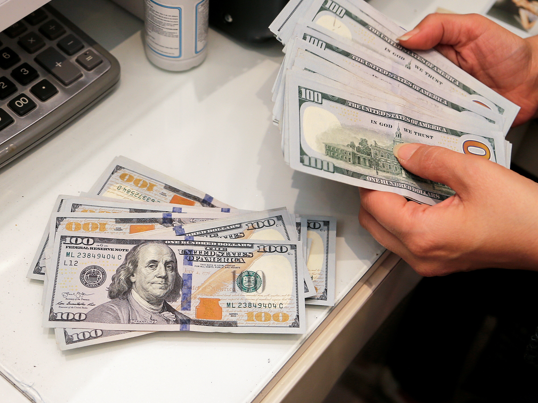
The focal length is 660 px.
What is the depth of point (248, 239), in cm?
38.6
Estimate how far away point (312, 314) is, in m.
0.38
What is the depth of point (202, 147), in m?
0.43
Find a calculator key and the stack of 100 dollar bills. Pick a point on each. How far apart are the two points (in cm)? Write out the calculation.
Calculator key: at (58, 66), depth ~ 41.8 cm
Stack of 100 dollar bills: at (175, 261), depth ~ 37.4 cm
Gap in the image plane ~ 14.4 cm
Depth gap = 41.8 - 37.4 = 4.4 cm
Distance = sqrt(gap in the image plane**2 + depth gap**2) = sqrt(14.4**2 + 4.4**2) = 15.1 cm
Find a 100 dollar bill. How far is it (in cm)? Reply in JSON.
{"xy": [173, 286], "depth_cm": 36.8}
